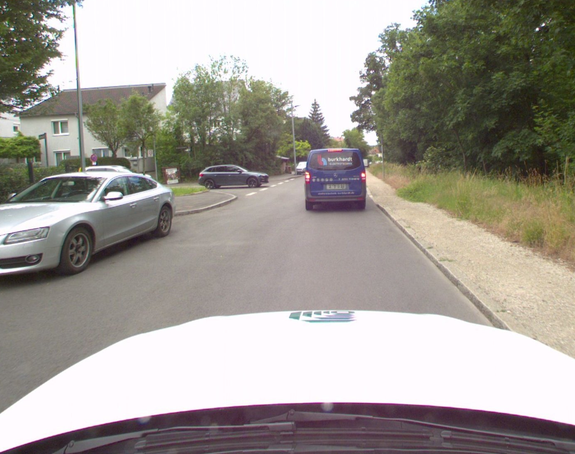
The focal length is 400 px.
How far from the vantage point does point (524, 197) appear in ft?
27.4

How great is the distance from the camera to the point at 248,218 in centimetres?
1114

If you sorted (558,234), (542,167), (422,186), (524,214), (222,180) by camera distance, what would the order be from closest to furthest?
(558,234) → (524,214) → (422,186) → (542,167) → (222,180)

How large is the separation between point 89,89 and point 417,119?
122ft

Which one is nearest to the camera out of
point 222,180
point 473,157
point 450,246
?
point 450,246

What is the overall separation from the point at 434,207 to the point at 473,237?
4321mm

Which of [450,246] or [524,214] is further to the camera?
[524,214]

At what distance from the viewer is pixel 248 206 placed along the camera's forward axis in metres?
14.4

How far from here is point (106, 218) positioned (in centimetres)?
668

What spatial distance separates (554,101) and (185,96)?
91.0ft

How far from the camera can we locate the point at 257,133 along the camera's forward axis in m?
39.0

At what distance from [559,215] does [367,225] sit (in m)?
3.90

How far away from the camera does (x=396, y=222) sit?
9025 mm

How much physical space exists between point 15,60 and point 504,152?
1663cm

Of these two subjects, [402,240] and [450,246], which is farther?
[402,240]

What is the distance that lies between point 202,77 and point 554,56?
1151 inches

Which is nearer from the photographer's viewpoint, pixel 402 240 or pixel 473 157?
pixel 402 240

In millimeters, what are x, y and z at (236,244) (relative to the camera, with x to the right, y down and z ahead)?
(-903, 285, 7621)

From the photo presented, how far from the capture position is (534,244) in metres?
5.85

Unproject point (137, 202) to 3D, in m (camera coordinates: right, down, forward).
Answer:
(-2.69, -0.48, 7.56)

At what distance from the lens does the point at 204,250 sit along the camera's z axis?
7.20 metres

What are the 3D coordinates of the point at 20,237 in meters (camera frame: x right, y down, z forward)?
(-3.32, 0.09, 5.43)

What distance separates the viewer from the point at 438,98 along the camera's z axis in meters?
22.1
